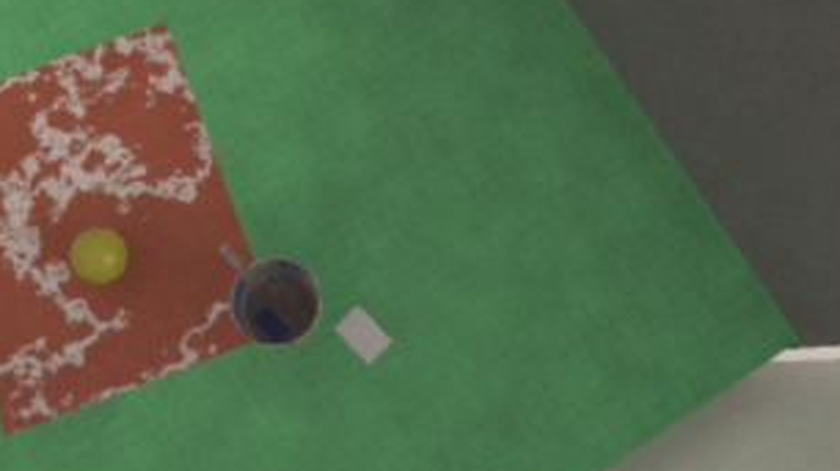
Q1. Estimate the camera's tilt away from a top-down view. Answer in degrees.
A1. 12

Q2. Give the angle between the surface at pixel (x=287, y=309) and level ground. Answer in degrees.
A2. 0

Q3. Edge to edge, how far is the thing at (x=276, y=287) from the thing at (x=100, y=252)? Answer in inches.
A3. 4.2

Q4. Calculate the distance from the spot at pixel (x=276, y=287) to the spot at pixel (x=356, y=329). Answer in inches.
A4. 3.8

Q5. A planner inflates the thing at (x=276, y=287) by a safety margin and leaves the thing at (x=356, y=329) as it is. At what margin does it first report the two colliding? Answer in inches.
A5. 0.7

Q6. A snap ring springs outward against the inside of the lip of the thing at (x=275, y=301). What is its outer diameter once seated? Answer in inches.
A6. 3.2

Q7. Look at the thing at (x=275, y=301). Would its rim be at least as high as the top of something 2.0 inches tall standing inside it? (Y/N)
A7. Y

